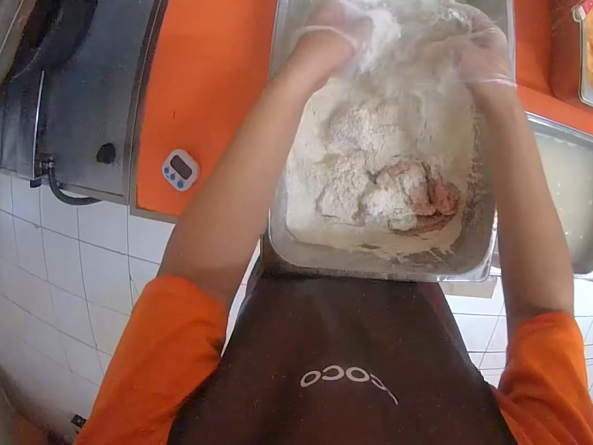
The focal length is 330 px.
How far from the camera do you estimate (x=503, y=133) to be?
28.9 centimetres

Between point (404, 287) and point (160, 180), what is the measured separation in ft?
1.50

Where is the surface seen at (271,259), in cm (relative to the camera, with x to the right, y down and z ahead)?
(-3.4, 5.0, 44.0)

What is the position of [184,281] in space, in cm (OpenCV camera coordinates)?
(-10.6, 5.5, 29.3)

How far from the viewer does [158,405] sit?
0.651ft

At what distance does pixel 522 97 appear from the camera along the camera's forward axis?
50.2 cm

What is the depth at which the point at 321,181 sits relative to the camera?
48.4 centimetres

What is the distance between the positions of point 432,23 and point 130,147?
0.55 meters

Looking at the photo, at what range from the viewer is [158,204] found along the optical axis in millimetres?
579

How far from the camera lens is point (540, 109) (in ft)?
1.59

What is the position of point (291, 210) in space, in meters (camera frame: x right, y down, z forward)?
(-0.007, -0.018, 0.509)

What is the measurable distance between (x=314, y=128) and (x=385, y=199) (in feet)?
0.52

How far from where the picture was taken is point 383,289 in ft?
1.34

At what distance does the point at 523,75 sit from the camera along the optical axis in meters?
0.49

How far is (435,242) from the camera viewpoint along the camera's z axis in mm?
503
